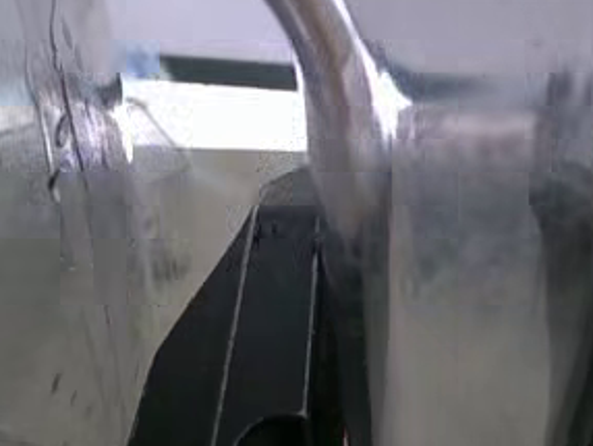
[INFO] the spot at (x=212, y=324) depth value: 3 inches
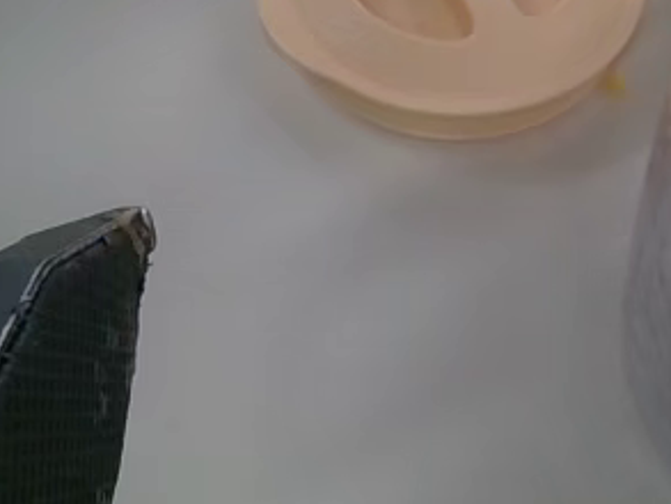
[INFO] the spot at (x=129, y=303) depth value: 4 inches
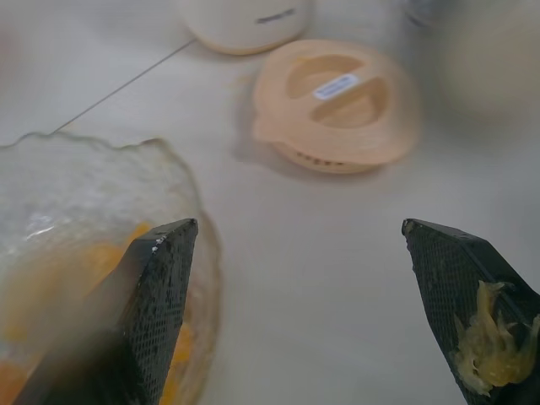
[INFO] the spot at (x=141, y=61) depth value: 12 inches
